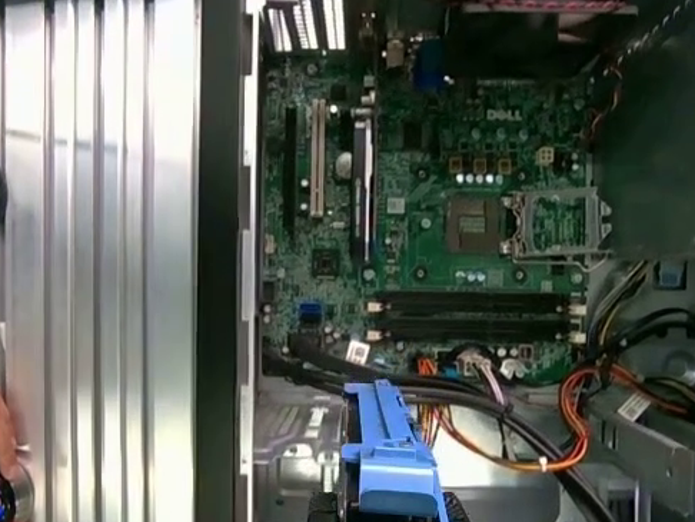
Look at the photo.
(1) Tell me how far into the scene the spot at pixel <684, 389> sits, measured from the camera. Roughly is fine.
Solution: 42 cm
(2) Looking at this photo, what's the depth of the spot at pixel <464, 398>? Roughly is fine.
Solution: 36 cm
(3) Depth-wise, which is further back, the spot at pixel <153, 322> or the spot at pixel <336, 20>?
Solution: the spot at pixel <153, 322>
(4) Work out how far the spot at pixel <478, 225> is from the camera's viewpoint. Roughly is fine.
Solution: 43 cm
(5) What's the distance between the spot at pixel <464, 398> and the spot at pixel <584, 383>? Roughly is fine.
Solution: 11 cm
(6) Estimate depth: the spot at pixel <584, 383>. Roughly is fine.
Solution: 41 cm
(7) Is it more than 20 cm from the camera to the spot at pixel <674, 299>?
Solution: yes
